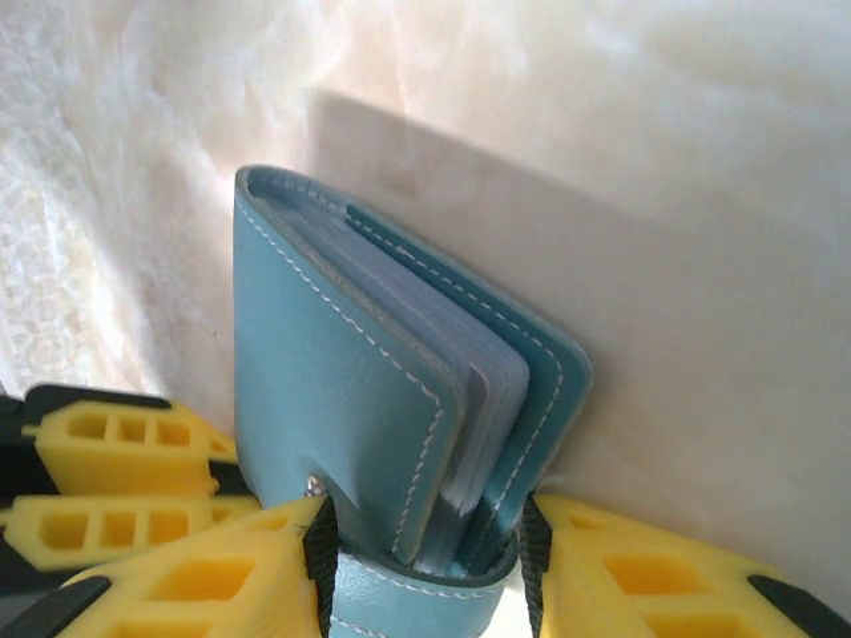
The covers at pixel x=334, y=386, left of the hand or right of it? left
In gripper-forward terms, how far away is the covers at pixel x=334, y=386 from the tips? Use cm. 1.0 cm
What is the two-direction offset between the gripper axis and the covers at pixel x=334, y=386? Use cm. left 1.7 cm; up 2.3 cm
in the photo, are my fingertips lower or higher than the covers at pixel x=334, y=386 lower
